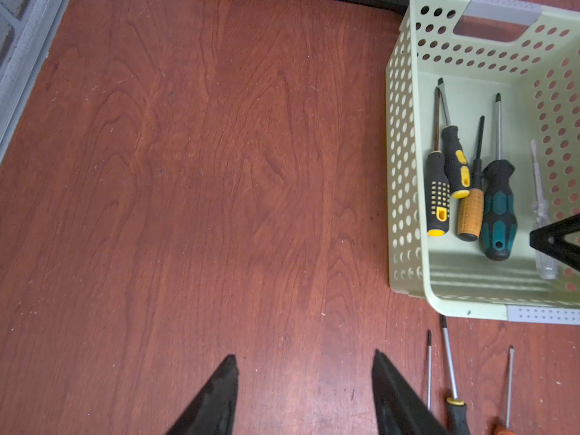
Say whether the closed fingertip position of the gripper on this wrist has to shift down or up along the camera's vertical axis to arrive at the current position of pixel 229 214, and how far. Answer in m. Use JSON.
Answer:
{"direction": "up", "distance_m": 0.055}

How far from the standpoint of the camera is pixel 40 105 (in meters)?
0.29

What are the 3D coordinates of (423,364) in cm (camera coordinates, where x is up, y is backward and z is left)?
(-14.2, -23.8, -13.8)

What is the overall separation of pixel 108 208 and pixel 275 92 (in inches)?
8.66

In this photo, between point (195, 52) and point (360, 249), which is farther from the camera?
point (195, 52)

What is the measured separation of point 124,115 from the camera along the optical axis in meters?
0.29

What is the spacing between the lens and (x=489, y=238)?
0.25 meters

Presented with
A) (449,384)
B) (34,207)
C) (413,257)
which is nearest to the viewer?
(413,257)

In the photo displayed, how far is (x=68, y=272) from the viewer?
25.1 centimetres

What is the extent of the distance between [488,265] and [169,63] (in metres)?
0.43

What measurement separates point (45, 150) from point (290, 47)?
29.7 centimetres

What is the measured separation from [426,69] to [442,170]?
0.14 meters

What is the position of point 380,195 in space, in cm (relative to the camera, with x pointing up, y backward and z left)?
(2.3, -27.8, -10.6)

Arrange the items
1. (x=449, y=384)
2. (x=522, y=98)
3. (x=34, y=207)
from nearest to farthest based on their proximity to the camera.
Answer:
(x=449, y=384)
(x=34, y=207)
(x=522, y=98)

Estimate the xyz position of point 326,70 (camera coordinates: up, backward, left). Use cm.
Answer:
(17.6, -31.5, -4.8)

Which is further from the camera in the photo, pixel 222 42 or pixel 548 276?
pixel 222 42

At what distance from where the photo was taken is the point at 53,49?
30.8 cm

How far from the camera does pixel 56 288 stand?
9.73 inches

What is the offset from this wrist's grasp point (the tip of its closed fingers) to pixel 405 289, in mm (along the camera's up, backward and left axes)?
(-9, -123, -100)

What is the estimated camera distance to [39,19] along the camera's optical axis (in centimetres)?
31.7

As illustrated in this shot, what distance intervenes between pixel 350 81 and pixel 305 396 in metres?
0.34

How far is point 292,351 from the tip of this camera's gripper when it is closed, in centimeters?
16.2

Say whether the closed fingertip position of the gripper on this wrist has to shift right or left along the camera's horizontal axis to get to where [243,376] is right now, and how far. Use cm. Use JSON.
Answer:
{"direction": "left", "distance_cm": 5.0}

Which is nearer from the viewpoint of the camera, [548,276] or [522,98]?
[548,276]

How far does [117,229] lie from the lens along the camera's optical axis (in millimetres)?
261

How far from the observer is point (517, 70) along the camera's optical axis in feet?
0.98

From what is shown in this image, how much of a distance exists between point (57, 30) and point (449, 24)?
0.45 m
